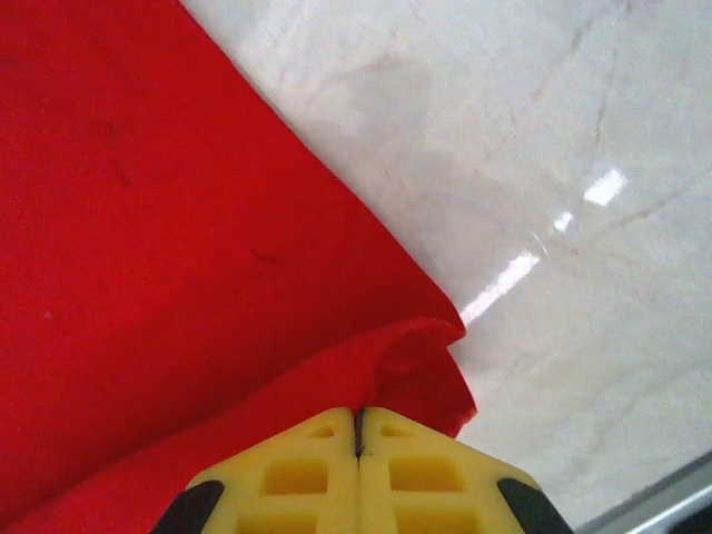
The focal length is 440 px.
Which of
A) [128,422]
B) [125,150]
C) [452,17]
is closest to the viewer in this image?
[452,17]

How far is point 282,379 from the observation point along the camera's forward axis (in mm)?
195

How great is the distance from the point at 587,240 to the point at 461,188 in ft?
0.18

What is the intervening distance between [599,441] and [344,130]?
7.16 inches

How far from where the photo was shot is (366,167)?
16.5 cm

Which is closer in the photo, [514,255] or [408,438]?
[408,438]

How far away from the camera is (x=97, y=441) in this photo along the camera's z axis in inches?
8.49

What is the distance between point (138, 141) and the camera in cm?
16.5

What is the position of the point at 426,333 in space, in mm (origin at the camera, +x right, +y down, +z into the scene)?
(31, 26, 178)

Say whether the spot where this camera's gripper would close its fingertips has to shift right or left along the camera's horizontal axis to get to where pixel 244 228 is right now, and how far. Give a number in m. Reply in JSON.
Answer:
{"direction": "left", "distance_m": 0.044}

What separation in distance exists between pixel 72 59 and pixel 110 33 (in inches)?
0.70

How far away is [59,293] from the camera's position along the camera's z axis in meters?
0.19

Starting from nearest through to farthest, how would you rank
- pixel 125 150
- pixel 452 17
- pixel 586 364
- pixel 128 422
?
pixel 452 17, pixel 125 150, pixel 586 364, pixel 128 422

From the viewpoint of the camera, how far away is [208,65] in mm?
155

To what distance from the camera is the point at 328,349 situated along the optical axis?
189 millimetres

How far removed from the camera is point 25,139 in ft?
0.55

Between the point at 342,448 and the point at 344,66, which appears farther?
the point at 344,66

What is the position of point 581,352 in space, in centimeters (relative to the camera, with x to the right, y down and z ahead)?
(9.9, 3.6, 18.6)

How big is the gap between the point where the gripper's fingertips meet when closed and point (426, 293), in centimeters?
9.4

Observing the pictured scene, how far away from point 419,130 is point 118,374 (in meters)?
0.17

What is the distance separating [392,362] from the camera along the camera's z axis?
0.591ft

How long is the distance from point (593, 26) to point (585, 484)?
0.661 feet

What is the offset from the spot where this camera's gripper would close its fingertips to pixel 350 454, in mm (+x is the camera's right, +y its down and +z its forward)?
(-1, -5, -23)

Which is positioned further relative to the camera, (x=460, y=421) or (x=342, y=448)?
(x=460, y=421)

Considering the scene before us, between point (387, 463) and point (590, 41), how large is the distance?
0.15m

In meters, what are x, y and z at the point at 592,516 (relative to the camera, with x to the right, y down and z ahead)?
(0.122, 0.126, 0.219)

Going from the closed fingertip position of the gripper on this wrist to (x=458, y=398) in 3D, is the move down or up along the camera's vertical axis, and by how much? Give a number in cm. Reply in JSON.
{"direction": "down", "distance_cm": 2.3}
